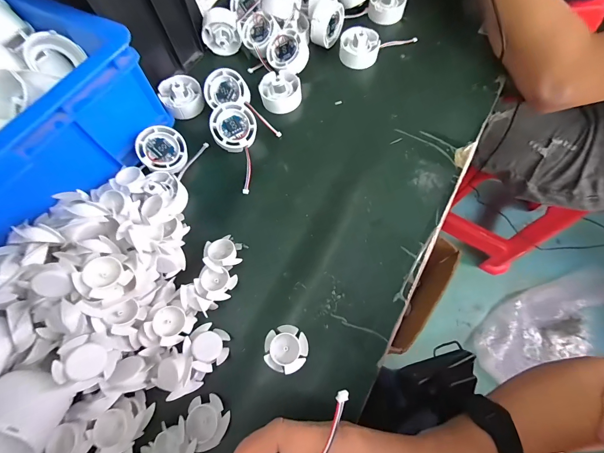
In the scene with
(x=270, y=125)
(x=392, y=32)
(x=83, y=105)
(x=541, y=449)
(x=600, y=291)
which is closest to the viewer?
(x=541, y=449)

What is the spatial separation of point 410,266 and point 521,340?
896mm

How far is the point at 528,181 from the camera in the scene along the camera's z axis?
0.60m

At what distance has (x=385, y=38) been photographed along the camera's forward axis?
1.434 feet

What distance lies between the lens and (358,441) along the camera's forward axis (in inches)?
7.17

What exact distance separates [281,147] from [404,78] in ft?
0.67

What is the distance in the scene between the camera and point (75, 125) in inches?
11.09

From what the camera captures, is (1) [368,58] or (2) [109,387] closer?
(2) [109,387]

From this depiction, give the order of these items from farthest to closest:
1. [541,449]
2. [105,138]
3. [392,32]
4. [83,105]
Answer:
[392,32], [105,138], [83,105], [541,449]

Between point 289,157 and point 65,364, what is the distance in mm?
291

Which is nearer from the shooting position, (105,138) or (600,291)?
(105,138)

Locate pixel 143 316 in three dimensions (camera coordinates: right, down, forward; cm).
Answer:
(-14.5, 8.3, 26.1)

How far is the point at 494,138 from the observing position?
621 mm

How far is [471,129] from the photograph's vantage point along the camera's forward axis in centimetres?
35.4

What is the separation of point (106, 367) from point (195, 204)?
0.593 ft

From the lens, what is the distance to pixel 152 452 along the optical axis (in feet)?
0.79

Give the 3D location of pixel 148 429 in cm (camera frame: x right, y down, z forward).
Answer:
(-13.8, 18.2, 25.6)

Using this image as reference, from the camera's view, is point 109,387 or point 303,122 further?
point 303,122

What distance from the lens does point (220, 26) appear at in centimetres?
40.0

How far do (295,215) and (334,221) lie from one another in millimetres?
46

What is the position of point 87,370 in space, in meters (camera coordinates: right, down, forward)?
(-0.166, 0.111, 0.222)

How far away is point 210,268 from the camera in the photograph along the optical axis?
295 millimetres

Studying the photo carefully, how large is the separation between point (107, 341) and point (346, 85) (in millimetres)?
405
